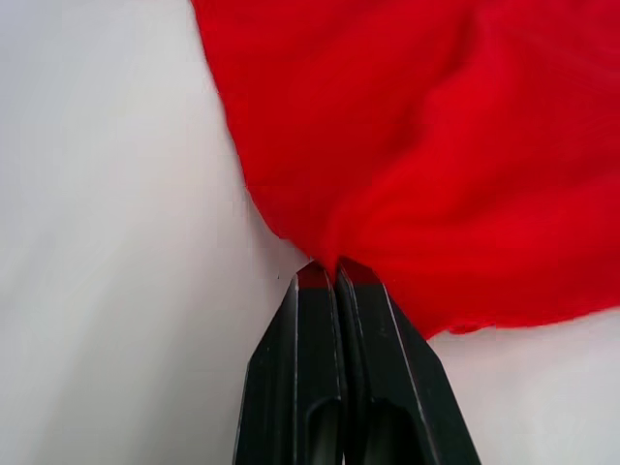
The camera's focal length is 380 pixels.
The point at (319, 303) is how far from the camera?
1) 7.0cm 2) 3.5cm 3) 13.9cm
1)
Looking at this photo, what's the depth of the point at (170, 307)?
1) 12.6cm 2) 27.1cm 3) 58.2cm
1)
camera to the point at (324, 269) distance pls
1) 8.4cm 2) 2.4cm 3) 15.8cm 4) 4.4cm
1)
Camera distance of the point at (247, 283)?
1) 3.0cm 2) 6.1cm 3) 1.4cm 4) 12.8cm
4)
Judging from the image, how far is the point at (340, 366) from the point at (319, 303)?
1.3cm
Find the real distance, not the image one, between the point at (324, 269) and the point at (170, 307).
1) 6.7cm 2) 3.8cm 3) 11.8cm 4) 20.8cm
1)
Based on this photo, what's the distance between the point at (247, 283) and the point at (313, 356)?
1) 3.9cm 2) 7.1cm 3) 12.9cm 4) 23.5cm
2)
